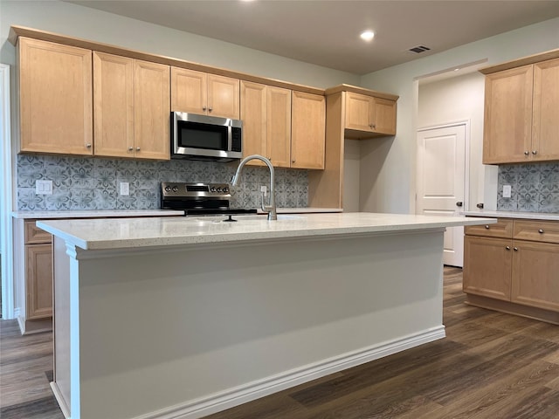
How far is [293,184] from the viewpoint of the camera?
496 cm

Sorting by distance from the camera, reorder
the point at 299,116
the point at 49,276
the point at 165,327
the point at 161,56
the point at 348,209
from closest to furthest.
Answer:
the point at 165,327 → the point at 49,276 → the point at 161,56 → the point at 299,116 → the point at 348,209

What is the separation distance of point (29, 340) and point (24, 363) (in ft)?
1.53

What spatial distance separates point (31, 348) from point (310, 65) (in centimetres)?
407

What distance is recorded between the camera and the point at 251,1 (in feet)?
11.0

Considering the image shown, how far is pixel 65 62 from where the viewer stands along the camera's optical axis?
3.21m

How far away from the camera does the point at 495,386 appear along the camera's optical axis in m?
2.16

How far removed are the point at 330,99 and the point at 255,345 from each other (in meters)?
3.43

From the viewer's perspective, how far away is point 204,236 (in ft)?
4.88

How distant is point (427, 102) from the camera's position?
5.99 m

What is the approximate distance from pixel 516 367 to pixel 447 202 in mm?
3609

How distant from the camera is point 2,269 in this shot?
338 cm

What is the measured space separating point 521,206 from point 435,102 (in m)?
2.50

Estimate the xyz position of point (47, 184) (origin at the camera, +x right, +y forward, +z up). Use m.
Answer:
(-1.93, 3.41, 0.21)

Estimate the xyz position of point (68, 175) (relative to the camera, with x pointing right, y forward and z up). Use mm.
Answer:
(-1803, 3512, 295)

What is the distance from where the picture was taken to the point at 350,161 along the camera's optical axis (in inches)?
217

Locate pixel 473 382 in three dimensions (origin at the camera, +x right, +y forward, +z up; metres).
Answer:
(1.04, 2.20, -0.93)

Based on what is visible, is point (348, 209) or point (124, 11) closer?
point (124, 11)

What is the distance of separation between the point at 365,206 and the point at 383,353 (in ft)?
10.4

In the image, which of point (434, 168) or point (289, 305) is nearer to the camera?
point (289, 305)

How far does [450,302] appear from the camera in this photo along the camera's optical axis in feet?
12.8

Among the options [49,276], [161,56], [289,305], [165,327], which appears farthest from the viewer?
[161,56]

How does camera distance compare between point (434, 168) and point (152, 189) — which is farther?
point (434, 168)
